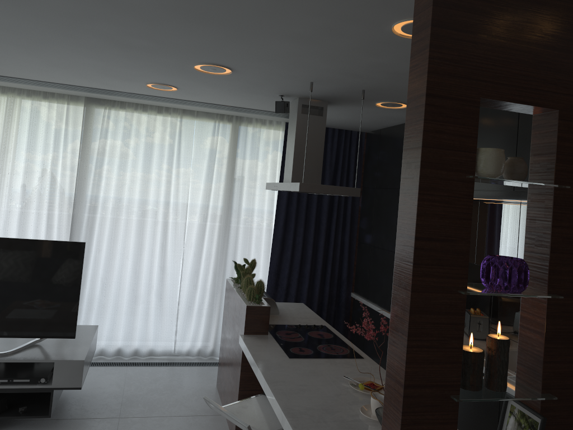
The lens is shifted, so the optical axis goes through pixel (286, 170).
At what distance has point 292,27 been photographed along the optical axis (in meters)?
2.32

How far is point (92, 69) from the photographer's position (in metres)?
3.58

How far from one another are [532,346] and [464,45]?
0.93 metres

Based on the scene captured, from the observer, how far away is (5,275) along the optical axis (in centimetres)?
351

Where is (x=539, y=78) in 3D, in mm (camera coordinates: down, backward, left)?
(-278, -1482, -759)

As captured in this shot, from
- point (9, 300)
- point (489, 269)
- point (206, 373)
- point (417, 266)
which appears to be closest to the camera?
point (417, 266)

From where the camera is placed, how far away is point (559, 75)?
1500mm

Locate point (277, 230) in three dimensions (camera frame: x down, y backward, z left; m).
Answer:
(0.65, -5.32, 0.10)

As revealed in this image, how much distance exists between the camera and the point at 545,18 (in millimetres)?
1492

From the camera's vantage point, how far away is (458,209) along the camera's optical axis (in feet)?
4.59

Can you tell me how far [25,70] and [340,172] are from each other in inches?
126

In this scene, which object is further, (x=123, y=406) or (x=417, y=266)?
(x=123, y=406)

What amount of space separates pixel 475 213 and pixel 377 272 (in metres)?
1.18

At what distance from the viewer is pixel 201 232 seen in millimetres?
5120

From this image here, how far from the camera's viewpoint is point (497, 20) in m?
1.45

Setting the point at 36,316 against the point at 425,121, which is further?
the point at 36,316

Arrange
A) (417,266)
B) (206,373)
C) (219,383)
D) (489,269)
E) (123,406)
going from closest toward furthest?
(417,266)
(489,269)
(123,406)
(219,383)
(206,373)

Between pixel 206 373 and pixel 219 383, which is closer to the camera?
pixel 219 383

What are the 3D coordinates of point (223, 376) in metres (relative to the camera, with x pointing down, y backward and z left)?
(1.72, -4.14, 0.53)

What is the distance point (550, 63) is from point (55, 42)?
8.71 feet

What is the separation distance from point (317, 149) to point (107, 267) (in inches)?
98.3

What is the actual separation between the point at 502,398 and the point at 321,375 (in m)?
1.59

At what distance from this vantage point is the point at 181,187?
5.15m
